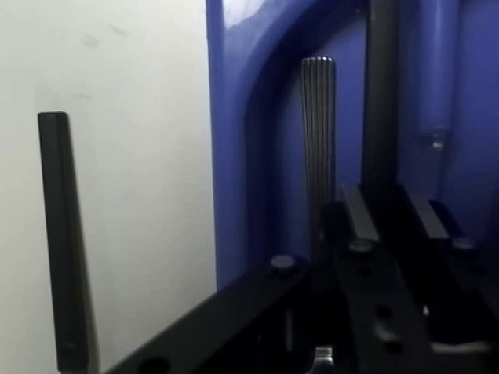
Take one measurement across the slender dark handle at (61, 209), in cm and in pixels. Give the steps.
Actual size: about 11.3 cm
Edges: (54, 112), (74, 371)
Apparent size = sqrt((74 - 54)^2 + (371 - 112)^2) = 260 px
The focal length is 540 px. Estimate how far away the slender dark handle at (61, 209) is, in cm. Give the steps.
Distance = focal length * actual size / apparent size = 540 * 11.3 / 260 = 23.5 cm
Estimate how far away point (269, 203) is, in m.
0.212
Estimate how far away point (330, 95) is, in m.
0.213
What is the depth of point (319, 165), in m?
0.217
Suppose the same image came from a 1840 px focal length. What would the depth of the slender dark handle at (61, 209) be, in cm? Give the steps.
Distance = focal length * actual size / apparent size = 1840 * 11.3 / 260 = 80.0 cm
